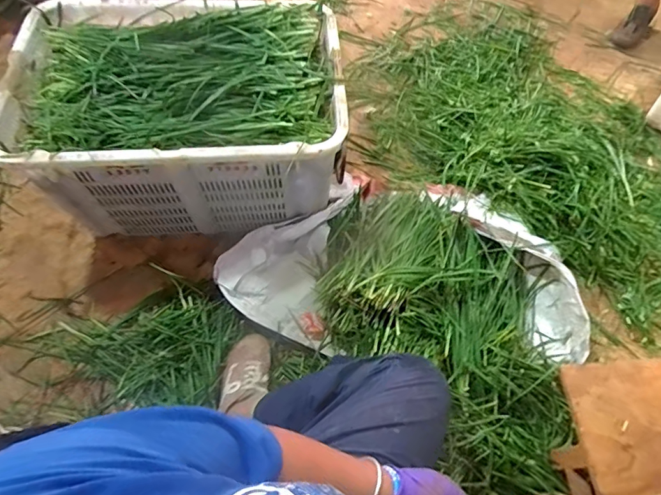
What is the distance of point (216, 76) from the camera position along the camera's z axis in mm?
916

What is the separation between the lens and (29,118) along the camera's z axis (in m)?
0.859

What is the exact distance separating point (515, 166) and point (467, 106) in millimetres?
301

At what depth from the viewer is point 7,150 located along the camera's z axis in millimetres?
801

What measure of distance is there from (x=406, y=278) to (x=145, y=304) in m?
0.609

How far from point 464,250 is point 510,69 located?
0.784 metres

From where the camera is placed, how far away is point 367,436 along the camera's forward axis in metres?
0.573

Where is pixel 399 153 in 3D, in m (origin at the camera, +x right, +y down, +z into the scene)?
(0.211, -0.285, 1.298)

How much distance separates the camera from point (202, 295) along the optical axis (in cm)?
103.5

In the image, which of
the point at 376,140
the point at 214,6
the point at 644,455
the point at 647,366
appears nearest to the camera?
the point at 644,455

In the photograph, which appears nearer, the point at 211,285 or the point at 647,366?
the point at 647,366

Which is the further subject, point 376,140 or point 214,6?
point 376,140

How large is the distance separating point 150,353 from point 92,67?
2.009 feet

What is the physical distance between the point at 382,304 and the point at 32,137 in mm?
779

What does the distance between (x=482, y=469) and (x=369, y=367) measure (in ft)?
1.118

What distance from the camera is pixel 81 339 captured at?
3.319 feet

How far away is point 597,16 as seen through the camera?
172.5 centimetres

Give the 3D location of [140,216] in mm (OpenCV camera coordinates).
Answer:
(-430, -70, 1010)

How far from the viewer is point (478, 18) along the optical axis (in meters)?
1.625

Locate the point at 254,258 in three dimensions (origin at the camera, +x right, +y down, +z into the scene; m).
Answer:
(-0.176, 0.027, 1.034)

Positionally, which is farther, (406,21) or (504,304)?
(406,21)

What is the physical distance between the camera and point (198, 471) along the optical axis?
29.0 centimetres

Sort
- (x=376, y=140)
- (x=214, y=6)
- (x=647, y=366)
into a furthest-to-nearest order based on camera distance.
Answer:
(x=376, y=140) → (x=214, y=6) → (x=647, y=366)
